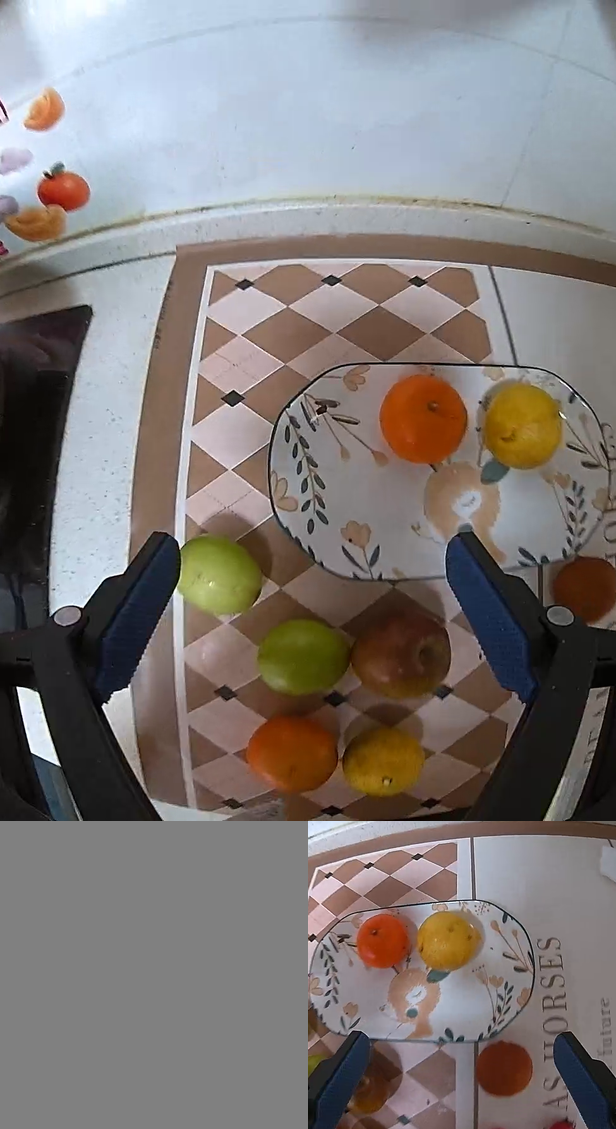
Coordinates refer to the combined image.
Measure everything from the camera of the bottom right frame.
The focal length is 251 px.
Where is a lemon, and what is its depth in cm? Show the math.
Pixel: (448, 940)
Opposite edges: (422, 923), (468, 962)
Size in the image = sqrt((468 - 422)^2 + (962 - 923)^2) = 60 px
Physical size ≈ 5.8 cm
Distance = focal length * physical size / size in the image = 251 * 5.8 / 60 = 24.3 cm
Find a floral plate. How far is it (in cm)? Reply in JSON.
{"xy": [503, 1006], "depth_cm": 25.2}
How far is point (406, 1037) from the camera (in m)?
0.24
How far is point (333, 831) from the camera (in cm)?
34.7
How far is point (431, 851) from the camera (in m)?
0.35
